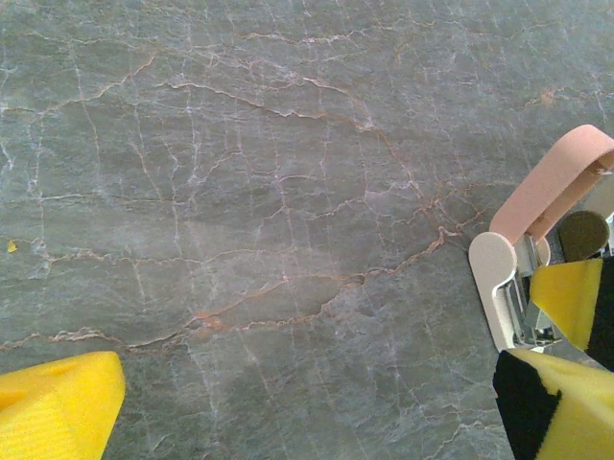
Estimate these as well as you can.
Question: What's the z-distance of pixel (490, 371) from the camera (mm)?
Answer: 181 millimetres

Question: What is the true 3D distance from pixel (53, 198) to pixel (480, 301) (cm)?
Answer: 19.2 centimetres

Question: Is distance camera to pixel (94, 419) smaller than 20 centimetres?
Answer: yep

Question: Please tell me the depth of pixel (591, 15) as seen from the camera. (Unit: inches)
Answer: 12.5 inches

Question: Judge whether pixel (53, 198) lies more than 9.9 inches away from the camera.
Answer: nope

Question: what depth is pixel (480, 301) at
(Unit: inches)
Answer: 7.5 inches

